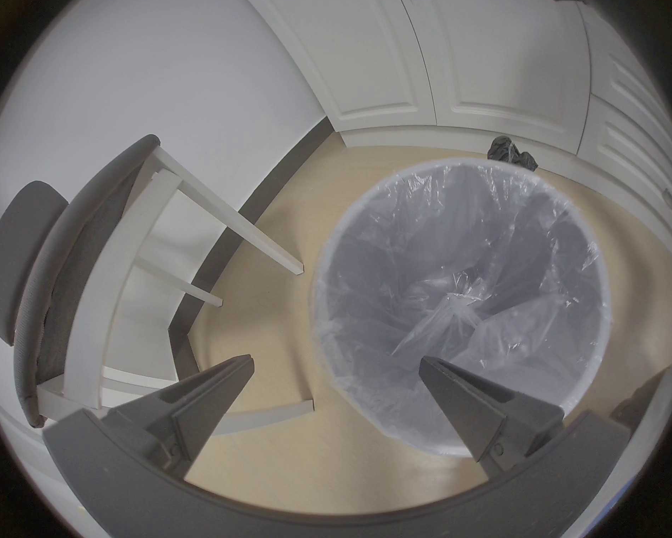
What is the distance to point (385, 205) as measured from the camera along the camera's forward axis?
0.549 ft

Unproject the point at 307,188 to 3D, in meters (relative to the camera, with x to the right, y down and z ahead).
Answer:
(-0.111, -0.318, 0.680)

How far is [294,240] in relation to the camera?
569mm

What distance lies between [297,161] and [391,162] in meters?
0.46

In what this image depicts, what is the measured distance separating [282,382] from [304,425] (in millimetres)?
109

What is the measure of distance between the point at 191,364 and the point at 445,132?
3.731ft

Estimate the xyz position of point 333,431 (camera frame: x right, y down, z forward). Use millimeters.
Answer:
(-5, 314, 282)

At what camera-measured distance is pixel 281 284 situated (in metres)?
0.51

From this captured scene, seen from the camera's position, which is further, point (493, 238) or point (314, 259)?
point (314, 259)

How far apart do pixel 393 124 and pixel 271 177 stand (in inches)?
20.54

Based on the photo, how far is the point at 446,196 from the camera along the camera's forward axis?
0.16m

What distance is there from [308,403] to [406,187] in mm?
395

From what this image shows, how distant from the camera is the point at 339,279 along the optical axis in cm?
14.3

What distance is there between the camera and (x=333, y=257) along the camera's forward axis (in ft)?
0.49

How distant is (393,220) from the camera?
0.17 m

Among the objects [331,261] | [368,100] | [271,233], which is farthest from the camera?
[271,233]

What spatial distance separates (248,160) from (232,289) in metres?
0.50

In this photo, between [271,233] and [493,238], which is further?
[271,233]

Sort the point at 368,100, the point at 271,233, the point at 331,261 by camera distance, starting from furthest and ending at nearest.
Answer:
the point at 271,233, the point at 368,100, the point at 331,261

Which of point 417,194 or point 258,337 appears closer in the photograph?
point 417,194

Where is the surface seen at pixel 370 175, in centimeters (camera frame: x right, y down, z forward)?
(11.2, -30.4, 55.3)

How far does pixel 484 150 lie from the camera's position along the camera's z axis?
0.38 m

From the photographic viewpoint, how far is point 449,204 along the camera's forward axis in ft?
0.56
